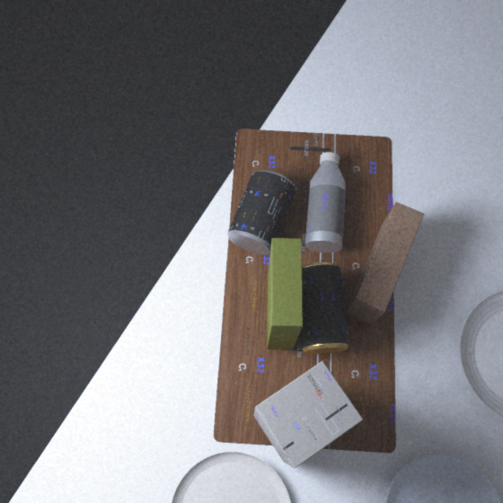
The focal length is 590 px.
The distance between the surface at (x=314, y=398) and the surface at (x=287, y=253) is 178 mm.
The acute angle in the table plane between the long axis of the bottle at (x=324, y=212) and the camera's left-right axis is 84°.
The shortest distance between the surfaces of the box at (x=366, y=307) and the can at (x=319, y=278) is 5 mm.
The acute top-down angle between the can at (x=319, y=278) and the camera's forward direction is 4°.
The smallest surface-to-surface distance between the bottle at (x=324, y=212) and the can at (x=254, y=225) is 21 mm.
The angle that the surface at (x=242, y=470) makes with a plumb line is 90°.
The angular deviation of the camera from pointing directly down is 18°.
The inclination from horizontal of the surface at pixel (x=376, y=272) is 0°.
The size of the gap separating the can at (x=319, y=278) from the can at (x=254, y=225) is 45 mm.
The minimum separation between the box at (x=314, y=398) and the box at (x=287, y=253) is 48 mm.
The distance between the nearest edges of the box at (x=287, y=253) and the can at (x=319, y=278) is 4 mm.
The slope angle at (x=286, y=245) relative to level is 0°.
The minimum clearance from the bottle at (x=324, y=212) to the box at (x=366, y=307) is 43 mm.
